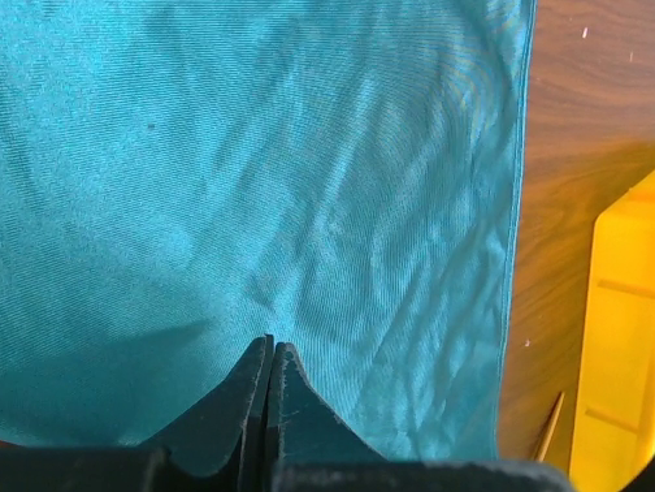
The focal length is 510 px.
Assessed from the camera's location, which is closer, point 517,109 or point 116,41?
point 116,41

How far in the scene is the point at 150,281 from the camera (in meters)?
0.143

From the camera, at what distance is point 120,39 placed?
0.410 ft

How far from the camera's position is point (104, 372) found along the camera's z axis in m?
0.137

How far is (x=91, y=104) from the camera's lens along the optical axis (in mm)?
123

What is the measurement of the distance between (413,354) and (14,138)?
0.631ft

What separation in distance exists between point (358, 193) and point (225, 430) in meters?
0.130

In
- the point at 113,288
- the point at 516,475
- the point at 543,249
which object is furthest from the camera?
the point at 543,249

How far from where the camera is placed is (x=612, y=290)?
0.384m

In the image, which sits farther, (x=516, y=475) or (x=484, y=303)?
(x=484, y=303)

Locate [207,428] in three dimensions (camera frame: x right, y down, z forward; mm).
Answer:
(-20, 30, 81)

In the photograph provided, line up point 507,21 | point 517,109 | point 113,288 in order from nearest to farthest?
point 113,288, point 507,21, point 517,109

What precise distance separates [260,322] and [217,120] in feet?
0.226

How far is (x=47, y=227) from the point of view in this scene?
0.396ft

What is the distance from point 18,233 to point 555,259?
325 millimetres

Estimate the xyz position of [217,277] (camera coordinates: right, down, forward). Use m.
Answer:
(-0.035, 0.010, 0.159)

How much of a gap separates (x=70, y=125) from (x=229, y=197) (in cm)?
5.0

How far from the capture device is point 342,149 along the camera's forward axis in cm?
18.7

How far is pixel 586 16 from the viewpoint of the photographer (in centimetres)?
30.8

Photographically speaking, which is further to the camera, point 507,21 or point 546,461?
point 546,461

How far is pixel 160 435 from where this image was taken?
7.8 centimetres

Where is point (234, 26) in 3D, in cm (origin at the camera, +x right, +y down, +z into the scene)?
(-2.7, -6.3, 14.7)

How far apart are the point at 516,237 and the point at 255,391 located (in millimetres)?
235
